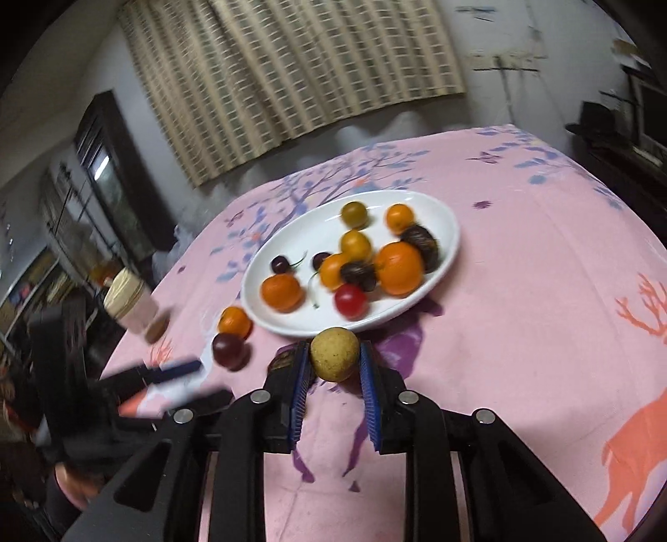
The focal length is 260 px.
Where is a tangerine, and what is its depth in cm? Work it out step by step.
Pixel: (399, 266)
Edge pixels: (377, 276), (422, 260)
Size in pixels = sqrt((422 - 377)^2 + (276 - 260)^2) = 48 px
Real size ≈ 4.1 cm
Distance from the camera = focal length * real size / size in pixels = 260 * 4.1 / 48 = 22.2 cm
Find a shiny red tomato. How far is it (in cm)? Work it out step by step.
Pixel: (350, 299)
Edge pixels: (340, 312), (362, 290)
Size in pixels = sqrt((362 - 340)^2 + (312 - 290)^2) = 31 px
Real size ≈ 2.7 cm
Distance from the camera = focal length * real size / size in pixels = 260 * 2.7 / 31 = 22.6 cm
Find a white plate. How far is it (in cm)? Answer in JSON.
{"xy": [316, 232], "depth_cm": 37.4}
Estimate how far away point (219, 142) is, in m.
1.041
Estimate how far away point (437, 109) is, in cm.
82.2
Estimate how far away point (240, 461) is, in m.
0.049
